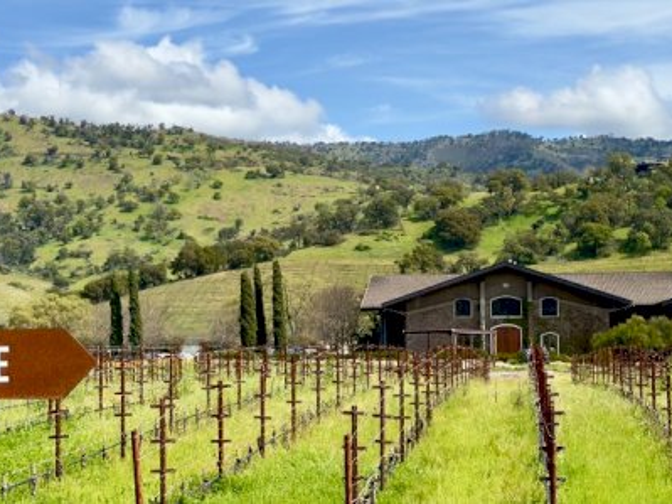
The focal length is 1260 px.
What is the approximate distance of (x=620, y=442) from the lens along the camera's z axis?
2149 centimetres

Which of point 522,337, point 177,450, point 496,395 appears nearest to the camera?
point 177,450

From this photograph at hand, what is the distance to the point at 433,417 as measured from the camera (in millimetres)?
28535

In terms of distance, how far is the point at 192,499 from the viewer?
16087 mm

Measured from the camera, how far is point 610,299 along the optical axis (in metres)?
66.2

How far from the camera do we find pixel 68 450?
22488 mm

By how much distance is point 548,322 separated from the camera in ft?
221

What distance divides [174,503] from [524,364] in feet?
156

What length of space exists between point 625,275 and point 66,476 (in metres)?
58.3

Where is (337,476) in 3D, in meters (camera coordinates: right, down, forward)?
(0.03, 3.20, 17.98)

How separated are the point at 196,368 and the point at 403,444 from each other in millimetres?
25936

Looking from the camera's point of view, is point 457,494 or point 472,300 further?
point 472,300

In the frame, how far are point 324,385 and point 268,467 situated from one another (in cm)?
2441

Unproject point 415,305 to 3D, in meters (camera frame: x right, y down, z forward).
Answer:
(4.32, 2.94, 68.52)

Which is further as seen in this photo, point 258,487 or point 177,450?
point 177,450

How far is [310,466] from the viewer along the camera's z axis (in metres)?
18.8

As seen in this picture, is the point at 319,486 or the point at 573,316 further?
the point at 573,316

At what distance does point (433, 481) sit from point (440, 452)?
127 inches

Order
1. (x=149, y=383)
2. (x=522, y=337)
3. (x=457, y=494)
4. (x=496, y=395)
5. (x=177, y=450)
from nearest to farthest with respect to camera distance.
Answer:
(x=457, y=494) < (x=177, y=450) < (x=496, y=395) < (x=149, y=383) < (x=522, y=337)

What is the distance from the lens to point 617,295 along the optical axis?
66527 millimetres

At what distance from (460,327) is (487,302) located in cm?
199

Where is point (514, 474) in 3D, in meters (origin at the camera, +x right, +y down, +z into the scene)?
(2.49, 3.10, 17.49)

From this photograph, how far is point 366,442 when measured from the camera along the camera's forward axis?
76.3 ft
